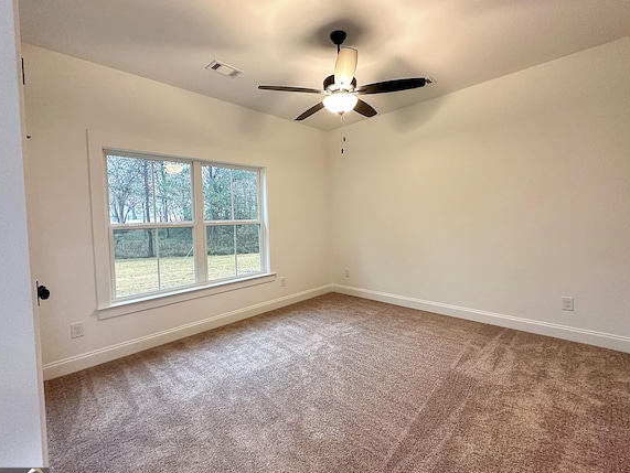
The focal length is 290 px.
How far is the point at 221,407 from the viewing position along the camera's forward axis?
2.03 metres

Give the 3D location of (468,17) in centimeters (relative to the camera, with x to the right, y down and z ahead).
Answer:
(114, -163, 205)

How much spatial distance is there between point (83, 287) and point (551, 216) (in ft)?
14.6

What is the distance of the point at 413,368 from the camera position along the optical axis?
241 centimetres

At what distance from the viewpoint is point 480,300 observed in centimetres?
333

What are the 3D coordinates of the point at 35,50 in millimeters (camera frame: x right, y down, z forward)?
(-2215, -1486, 2316)

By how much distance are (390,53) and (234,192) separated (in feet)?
7.80

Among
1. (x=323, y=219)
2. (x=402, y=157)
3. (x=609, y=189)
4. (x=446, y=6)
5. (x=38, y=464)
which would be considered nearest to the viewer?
(x=38, y=464)

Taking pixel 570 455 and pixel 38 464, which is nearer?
pixel 38 464

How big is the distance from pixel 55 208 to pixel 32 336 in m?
2.11

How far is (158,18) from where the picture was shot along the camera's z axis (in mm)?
2043

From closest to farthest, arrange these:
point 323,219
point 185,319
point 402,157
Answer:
1. point 185,319
2. point 402,157
3. point 323,219

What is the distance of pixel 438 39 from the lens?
7.62ft

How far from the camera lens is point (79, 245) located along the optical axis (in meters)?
2.59

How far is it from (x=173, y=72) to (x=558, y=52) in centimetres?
363

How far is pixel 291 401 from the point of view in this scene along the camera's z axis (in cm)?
205

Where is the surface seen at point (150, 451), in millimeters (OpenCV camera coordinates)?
(-918, 1203, 1673)

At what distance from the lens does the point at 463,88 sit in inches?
128

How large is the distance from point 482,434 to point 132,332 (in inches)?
118

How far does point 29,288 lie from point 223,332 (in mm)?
2616

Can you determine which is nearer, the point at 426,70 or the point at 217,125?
the point at 426,70

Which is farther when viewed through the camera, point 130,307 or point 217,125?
point 217,125

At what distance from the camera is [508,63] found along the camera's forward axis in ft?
8.94
